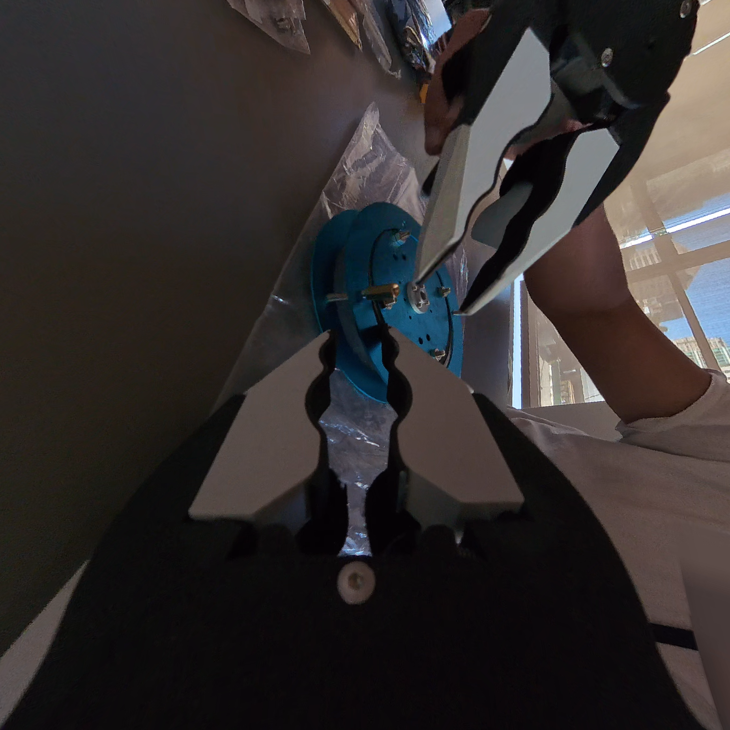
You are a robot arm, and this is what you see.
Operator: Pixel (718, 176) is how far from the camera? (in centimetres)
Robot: 216.4 centimetres
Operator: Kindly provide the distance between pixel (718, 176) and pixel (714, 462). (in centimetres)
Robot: 305.0 centimetres
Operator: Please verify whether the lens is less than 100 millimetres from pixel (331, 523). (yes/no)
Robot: no
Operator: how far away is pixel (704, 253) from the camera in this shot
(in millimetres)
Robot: 2025 millimetres
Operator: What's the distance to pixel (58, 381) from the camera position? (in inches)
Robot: 3.2 inches
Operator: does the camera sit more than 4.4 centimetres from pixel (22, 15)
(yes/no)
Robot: yes
